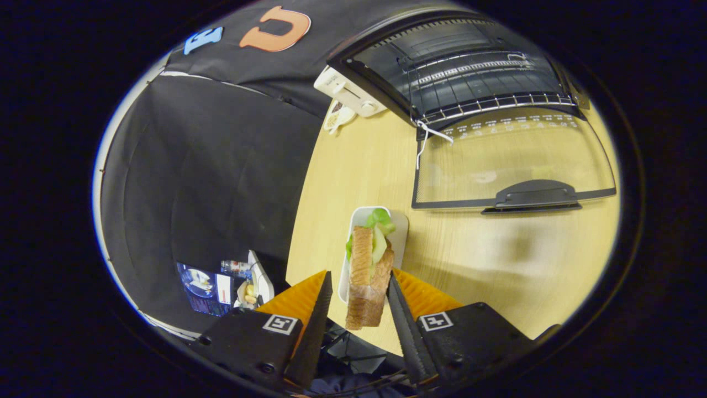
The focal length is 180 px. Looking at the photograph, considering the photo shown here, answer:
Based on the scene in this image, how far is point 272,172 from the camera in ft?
2.32

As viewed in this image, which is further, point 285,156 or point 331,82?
point 285,156

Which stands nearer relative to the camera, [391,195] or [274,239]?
[391,195]

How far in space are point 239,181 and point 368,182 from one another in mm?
595

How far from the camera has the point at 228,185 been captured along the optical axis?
0.59m

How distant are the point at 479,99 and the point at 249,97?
0.90m

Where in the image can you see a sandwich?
(369, 271)

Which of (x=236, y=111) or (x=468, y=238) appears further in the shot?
(x=236, y=111)

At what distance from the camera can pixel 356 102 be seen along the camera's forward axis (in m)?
0.30

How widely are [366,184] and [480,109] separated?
9.58 inches

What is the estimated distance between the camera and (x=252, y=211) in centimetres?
66.2

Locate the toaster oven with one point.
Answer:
(458, 65)

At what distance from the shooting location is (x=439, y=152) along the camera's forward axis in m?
0.23

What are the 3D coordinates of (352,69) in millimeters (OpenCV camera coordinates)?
(-7, -171, 145)

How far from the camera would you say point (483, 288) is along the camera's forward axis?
13.2 centimetres

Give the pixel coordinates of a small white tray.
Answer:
[399,228]

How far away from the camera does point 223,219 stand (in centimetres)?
57.8

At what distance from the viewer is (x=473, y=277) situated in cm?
14.7

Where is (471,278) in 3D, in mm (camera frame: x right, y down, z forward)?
(125, 97, 148)

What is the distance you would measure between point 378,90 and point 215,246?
2.709ft

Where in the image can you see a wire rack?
(486, 102)

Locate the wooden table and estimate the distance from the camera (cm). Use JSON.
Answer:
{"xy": [497, 265], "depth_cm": 13.2}
